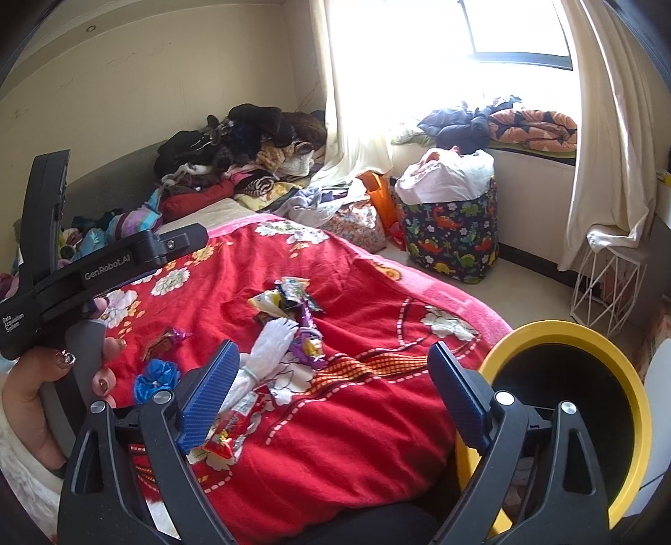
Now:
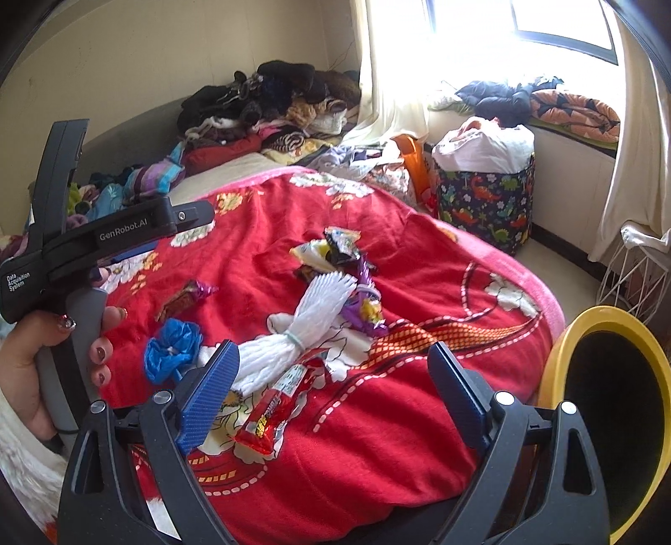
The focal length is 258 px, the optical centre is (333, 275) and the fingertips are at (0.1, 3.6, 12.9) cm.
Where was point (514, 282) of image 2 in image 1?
[450, 311]
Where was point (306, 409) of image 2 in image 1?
[260, 426]
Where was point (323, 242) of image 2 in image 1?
[276, 292]
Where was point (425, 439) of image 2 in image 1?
[359, 450]
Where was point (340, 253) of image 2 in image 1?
[288, 301]
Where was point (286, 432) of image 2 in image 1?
[244, 444]
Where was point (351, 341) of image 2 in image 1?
[297, 373]
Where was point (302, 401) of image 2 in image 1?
[257, 420]
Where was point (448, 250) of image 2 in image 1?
[387, 289]
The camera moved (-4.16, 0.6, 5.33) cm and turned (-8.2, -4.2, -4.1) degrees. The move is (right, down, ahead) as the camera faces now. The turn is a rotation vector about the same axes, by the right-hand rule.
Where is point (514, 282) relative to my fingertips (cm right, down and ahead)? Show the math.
Match in image 1: (450, 311)
Lens distortion: too large to triangulate
Depth by eye ≈ 25.0 cm
Right of the camera ≈ 21.5 cm
Down from the camera ≈ 0.9 cm
Offset = (right, down, depth) - fingertips = (21.5, 0.9, 25.0) - (0.1, 3.6, 12.9) = (21.4, -2.7, 12.1) cm
Between the fingers? no
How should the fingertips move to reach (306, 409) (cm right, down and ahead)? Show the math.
Match in image 1: (260, 426)
Lens distortion: too large to triangulate
Depth by eye ≈ 17.5 cm
Right of the camera ≈ -2.1 cm
Down from the camera ≈ 10.1 cm
Offset = (right, down, depth) - fingertips = (-2.1, 10.1, 17.5) - (0.1, 3.6, 12.9) = (-2.2, 6.5, 4.6) cm
Between the fingers? no
